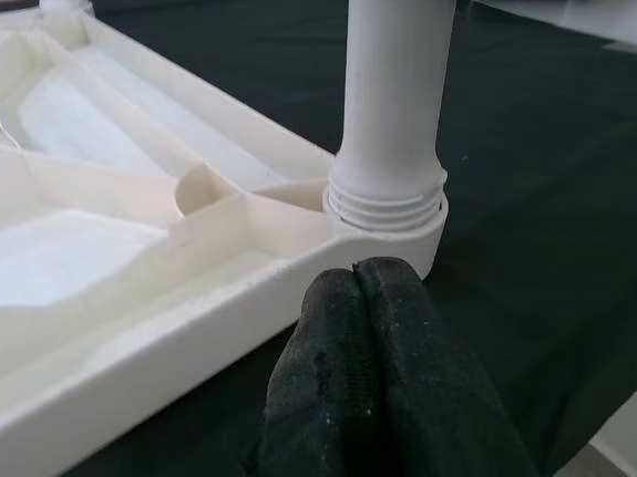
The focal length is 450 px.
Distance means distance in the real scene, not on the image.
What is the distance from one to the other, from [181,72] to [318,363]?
30.4 centimetres

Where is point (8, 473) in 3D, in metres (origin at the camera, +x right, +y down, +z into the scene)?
(-0.070, 0.053, 0.105)

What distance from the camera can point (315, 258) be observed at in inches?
5.98

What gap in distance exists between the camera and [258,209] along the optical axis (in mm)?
185

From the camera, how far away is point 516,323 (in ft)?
0.573

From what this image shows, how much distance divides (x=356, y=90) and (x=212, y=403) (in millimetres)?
114

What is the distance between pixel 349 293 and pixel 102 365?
0.076 meters

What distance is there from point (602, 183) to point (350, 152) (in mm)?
171

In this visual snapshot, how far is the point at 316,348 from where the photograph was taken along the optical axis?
2.64 inches

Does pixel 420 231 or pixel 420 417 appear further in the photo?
pixel 420 231

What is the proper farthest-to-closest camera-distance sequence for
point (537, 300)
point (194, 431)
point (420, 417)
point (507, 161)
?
point (507, 161)
point (537, 300)
point (194, 431)
point (420, 417)

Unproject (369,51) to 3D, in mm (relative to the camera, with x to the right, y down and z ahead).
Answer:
(16, -60, 143)

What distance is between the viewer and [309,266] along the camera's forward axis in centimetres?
15.2

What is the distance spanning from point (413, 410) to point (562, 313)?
0.148 m

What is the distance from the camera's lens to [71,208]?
0.737 ft

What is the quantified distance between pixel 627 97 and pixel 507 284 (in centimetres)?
26.6

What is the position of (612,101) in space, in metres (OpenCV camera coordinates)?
(0.229, -0.107, 0.344)

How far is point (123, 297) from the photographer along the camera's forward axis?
165 millimetres

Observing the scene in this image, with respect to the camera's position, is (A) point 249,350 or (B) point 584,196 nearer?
(A) point 249,350

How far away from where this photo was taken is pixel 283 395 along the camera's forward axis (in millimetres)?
64

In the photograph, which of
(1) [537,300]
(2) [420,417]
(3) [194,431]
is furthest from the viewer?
(1) [537,300]

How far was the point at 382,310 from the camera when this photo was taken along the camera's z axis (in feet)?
0.238

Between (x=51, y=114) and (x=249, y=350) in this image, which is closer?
(x=249, y=350)
